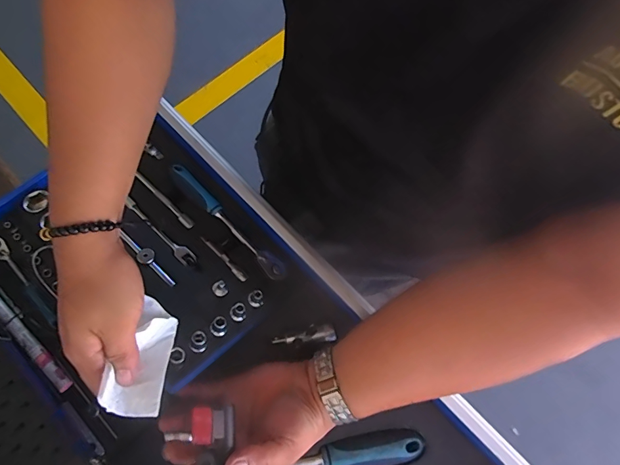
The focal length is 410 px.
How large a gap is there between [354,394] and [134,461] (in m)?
0.225

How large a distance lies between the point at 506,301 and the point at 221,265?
27.1cm

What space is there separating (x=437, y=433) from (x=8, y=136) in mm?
1676

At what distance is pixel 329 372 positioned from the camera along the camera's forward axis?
1.252 ft

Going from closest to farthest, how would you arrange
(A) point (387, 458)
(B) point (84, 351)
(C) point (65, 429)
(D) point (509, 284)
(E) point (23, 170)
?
1. (B) point (84, 351)
2. (D) point (509, 284)
3. (A) point (387, 458)
4. (C) point (65, 429)
5. (E) point (23, 170)

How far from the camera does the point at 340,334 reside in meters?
0.448

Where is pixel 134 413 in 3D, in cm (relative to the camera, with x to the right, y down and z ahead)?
(-13.3, 13.7, 30.0)

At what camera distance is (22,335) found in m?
0.388

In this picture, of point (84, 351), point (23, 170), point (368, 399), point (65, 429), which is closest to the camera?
point (84, 351)

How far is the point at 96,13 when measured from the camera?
0.902 ft

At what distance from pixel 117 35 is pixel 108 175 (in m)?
0.102

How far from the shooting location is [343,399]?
0.370 metres

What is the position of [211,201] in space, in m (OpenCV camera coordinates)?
(-0.114, -0.035, 0.465)

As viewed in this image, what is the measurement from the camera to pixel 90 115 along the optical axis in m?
0.292

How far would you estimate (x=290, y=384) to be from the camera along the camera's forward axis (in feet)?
1.273

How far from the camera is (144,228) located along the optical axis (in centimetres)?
43.3

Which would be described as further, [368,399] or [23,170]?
[23,170]

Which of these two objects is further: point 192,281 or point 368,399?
point 192,281

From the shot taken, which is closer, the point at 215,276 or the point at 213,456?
the point at 213,456

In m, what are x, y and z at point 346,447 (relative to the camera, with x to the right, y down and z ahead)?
(0.034, 0.213, 0.412)

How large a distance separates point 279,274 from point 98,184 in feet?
0.706

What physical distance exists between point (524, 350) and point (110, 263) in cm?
31.0

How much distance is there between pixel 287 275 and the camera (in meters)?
0.453
